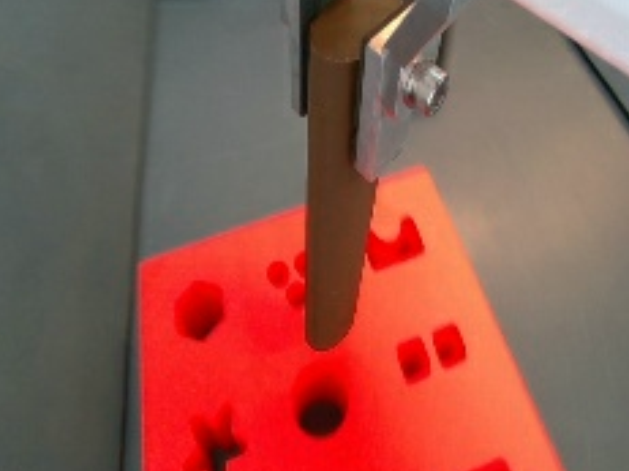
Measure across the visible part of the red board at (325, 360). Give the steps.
Actual size ≈ 23.8 cm
Opposite edges: (142, 360), (513, 360)
Size in pixels = 513 - 142 = 371 px
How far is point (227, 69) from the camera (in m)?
0.498
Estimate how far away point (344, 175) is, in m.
0.150
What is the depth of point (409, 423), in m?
0.253
